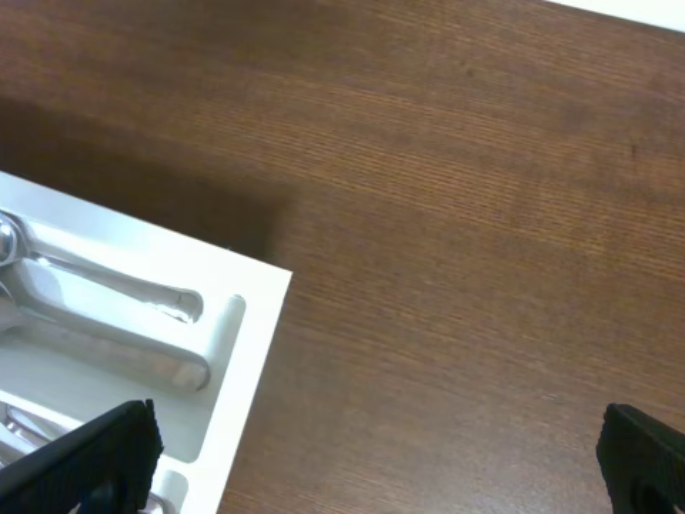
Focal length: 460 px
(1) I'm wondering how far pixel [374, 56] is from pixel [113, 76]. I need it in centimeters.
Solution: 17.7 centimeters
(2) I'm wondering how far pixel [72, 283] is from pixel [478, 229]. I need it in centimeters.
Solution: 26.7 centimeters
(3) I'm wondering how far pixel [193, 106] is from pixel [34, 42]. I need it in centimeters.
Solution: 12.5 centimeters
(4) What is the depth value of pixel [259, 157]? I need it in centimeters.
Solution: 30.4 centimeters
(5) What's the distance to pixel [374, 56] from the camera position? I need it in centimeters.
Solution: 29.7 centimeters
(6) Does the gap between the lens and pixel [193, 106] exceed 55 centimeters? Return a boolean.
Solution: false
